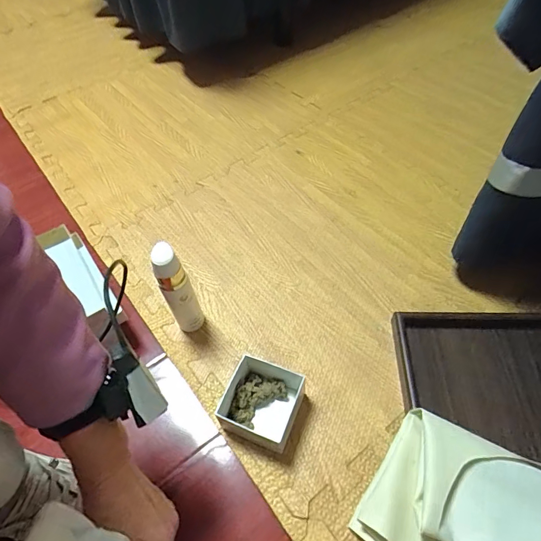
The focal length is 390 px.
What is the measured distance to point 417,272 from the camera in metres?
0.639

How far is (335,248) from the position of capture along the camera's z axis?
68.1 cm

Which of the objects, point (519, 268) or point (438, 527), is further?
point (519, 268)

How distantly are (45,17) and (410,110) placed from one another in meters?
1.215

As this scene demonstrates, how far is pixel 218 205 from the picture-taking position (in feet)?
2.475

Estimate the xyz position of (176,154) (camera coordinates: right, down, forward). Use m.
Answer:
(-0.205, -0.253, 0.849)

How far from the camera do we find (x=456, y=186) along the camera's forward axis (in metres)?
0.751

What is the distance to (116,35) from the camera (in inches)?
45.98

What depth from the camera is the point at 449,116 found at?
87.1 centimetres

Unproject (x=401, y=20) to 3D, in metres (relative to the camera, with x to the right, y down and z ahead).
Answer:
(0.390, -0.746, 1.165)

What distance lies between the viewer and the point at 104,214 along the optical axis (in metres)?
0.758

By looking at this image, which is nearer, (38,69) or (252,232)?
(252,232)

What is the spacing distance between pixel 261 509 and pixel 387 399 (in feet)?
0.688

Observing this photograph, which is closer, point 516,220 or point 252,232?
point 516,220

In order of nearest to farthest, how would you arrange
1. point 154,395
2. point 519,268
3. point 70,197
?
point 154,395 < point 519,268 < point 70,197

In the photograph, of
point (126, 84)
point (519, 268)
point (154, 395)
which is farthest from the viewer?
point (126, 84)

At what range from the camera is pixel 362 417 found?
509 mm

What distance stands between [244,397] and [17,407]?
268mm

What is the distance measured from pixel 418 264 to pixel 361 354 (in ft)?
0.634

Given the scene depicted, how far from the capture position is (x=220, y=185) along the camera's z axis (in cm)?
79.0

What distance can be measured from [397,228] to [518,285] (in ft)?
0.681

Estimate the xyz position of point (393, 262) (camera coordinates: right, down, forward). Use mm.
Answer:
(205, -13, 651)

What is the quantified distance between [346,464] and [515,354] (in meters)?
0.271
